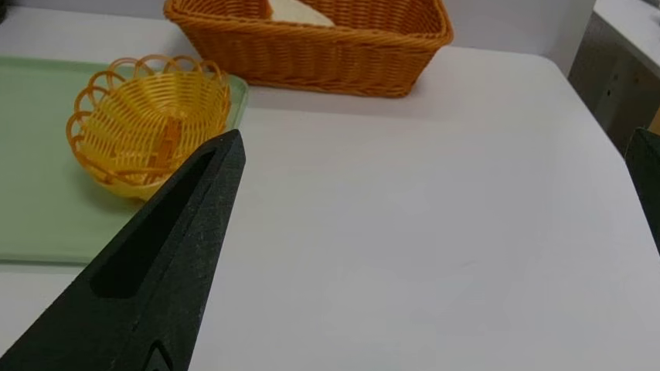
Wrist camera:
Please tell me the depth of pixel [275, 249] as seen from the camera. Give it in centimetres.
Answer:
37.7 centimetres
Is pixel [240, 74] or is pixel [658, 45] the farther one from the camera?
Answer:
Pixel [658, 45]
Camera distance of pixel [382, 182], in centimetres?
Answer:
44.2 centimetres
